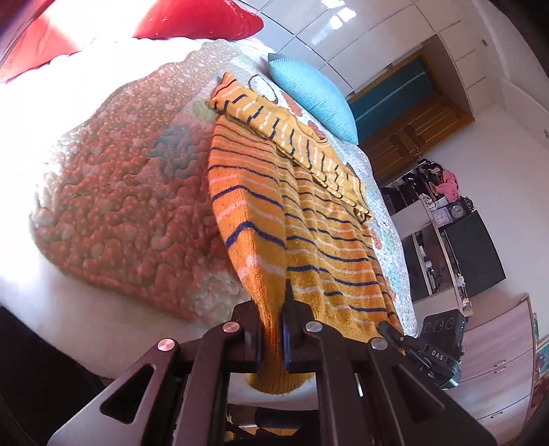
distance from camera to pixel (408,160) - 2225 mm.
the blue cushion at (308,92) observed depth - 567 mm.
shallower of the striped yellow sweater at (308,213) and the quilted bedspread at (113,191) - The quilted bedspread.
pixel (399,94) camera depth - 2306 mm.
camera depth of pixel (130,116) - 181 mm.
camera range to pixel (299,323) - 86 mm.
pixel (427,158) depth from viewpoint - 2037 mm.
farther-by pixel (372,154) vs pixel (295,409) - 2631 mm.
